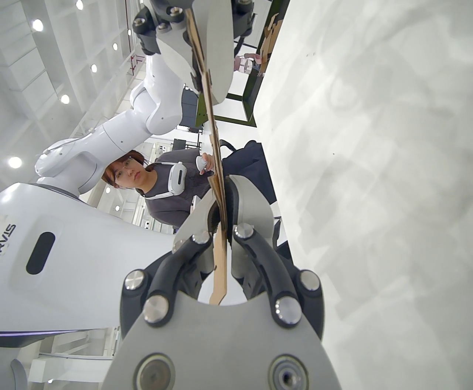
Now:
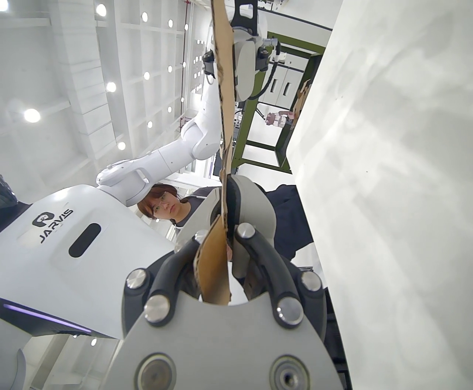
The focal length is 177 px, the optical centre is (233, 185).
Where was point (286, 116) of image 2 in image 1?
[252, 59]
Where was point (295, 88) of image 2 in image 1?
[262, 21]
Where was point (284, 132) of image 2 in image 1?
[251, 79]
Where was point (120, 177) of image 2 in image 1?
[62, 165]
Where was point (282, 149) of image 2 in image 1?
[249, 99]
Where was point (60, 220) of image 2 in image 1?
[5, 239]
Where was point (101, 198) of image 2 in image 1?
[46, 200]
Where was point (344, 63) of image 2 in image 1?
[319, 10]
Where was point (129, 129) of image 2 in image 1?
[69, 76]
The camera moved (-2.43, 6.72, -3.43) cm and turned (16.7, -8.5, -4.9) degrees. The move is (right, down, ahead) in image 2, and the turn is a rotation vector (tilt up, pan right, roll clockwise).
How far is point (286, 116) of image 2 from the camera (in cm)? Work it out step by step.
Same point in image 1: (252, 59)
Lens distortion: small
Corrected for the turn = (252, 59) rotated by (-16.7, 8.5, 4.9) degrees = (282, 125)
Shift in y = 125 - 116 = 9 px, too small to triangulate
Depth ≈ 106.8 cm
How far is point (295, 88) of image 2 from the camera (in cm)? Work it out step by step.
Same point in image 1: (262, 21)
Lens distortion: too large to triangulate
Depth ≈ 148.4 cm
